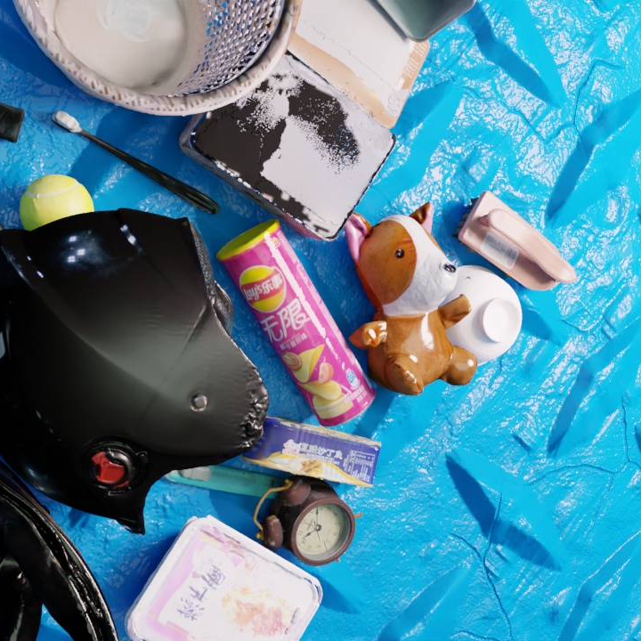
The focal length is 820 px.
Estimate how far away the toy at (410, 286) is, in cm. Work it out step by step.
Opposite edges: (391, 215), (419, 395)
Real size across the line of sight ≈ 18.9 cm
Size in the image = sqrt((419 - 391)^2 + (395 - 215)^2) = 182 px
Distance from the camera = focal length * real size / size in the image = 820 * 18.9 / 182 = 85.2 cm
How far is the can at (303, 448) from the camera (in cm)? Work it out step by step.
Opposite edges: (244, 453), (373, 479)
Real size across the line of sight ≈ 13.6 cm
Size in the image = sqrt((373 - 244)^2 + (479 - 453)^2) = 132 px
Distance from the camera = focal length * real size / size in the image = 820 * 13.6 / 132 = 84.5 cm
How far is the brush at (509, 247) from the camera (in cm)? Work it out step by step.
Opposite edges: (474, 199), (574, 282)
Real size across the line of sight ≈ 14.7 cm
Size in the image = sqrt((574 - 474)^2 + (282 - 199)^2) = 130 px
Distance from the camera = focal length * real size / size in the image = 820 * 14.7 / 130 = 92.7 cm
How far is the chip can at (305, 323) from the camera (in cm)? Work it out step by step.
Opposite edges: (244, 231), (357, 415)
Real size across the line of sight ≈ 21.9 cm
Size in the image = sqrt((357 - 244)^2 + (415 - 231)^2) = 216 px
Distance from the camera = focal length * real size / size in the image = 820 * 21.9 / 216 = 83.1 cm
